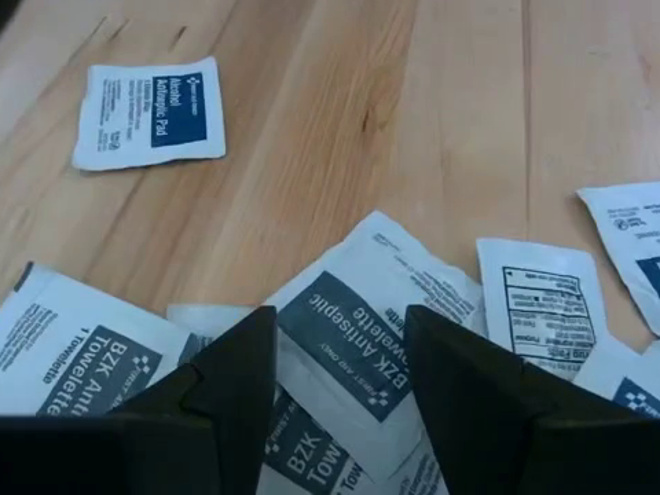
Input: how much up/down does the arm need to go, in the gripper's frame, to face the packet at (151, 112) straight on
(A) down by 48 mm (B) up by 48 mm
Output: B
Input: From the fingertips, how far forward (along the gripper axis) is the dark label at (329, 321)?
Output: 5 mm
Input: Determine if the end effector, advanced 100 mm along its pointing direction, would still be short of the packet at (151, 112).
(A) No (B) Yes
Output: A
Input: Where's the packet at (151, 112) relative to the claw, left or right?
(A) right (B) left
Output: B
